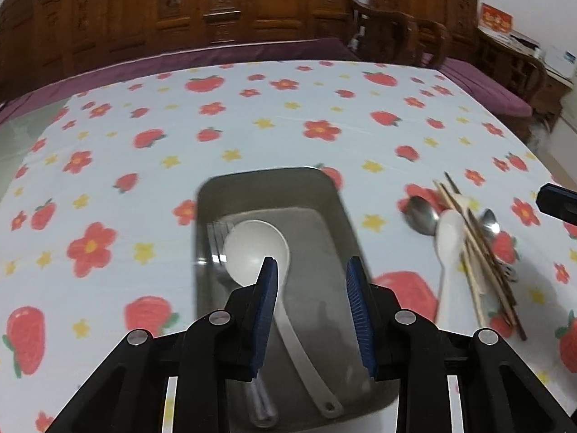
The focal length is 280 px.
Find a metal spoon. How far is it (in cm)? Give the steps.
Position in the image: (423, 215)
Edge pixels: (414, 230), (428, 202)
Size in pixels = √((428 - 414)² + (230 - 202)²) = 31 px
Physical size ≈ 3.4 cm
Distance = focal length · physical size / size in pixels = 280 · 3.4 / 31 = 30.7 cm
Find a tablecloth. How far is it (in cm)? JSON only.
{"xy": [269, 123], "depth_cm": 41.1}
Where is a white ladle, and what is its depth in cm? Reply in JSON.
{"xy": [253, 250], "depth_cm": 22.6}
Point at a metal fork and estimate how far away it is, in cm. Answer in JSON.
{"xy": [216, 246], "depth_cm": 24.8}
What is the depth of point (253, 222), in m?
0.232
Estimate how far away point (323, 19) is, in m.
1.104
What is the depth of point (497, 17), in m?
1.188
